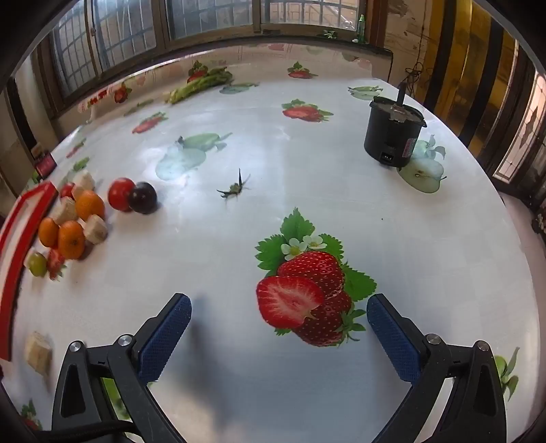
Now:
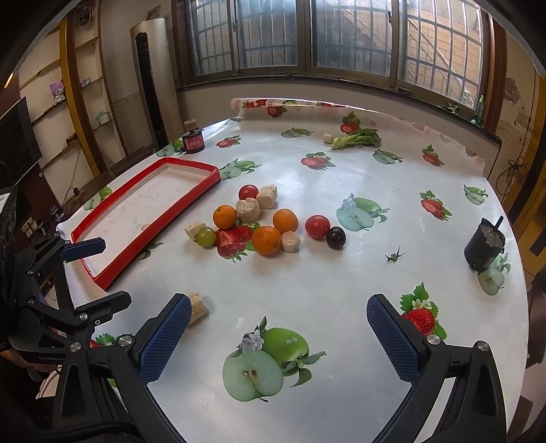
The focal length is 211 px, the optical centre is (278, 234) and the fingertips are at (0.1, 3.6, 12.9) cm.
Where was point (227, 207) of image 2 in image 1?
[46, 220]
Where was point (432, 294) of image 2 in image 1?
[319, 220]
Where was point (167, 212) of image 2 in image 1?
[15, 254]
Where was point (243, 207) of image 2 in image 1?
[57, 212]
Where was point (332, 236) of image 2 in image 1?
[134, 197]
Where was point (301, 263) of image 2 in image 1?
[110, 251]
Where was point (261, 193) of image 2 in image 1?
[76, 186]
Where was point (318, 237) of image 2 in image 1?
[125, 208]
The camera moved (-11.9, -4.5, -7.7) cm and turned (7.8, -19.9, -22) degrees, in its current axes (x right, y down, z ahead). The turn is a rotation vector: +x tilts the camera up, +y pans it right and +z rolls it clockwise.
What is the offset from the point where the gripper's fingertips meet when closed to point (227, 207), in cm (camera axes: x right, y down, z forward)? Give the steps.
Match in image 1: (46, 220)
Lens distortion: too large to triangulate
Estimated depth ~ 29.1 cm
Right of the camera ~ -7.3 cm
Down from the camera ~ -3.8 cm
Offset = (right, down, depth) - fingertips = (-7.3, -3.8, 29.1) - (0.1, 3.6, 12.9) = (-7.4, -7.4, 16.2) cm
Would closing now pinch that exact spot? no
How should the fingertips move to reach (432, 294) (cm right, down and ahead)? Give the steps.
Match in image 1: (319, 220)
Lens distortion: too large to triangulate
Estimated depth ~ 20.9 cm
Right of the camera ~ 19.8 cm
Down from the camera ~ 7.7 cm
Offset = (right, down, depth) - fingertips = (19.8, 7.7, 20.9) - (0.1, 3.6, 12.9) = (19.7, 4.1, 8.0) cm
Would closing now pinch that exact spot? no
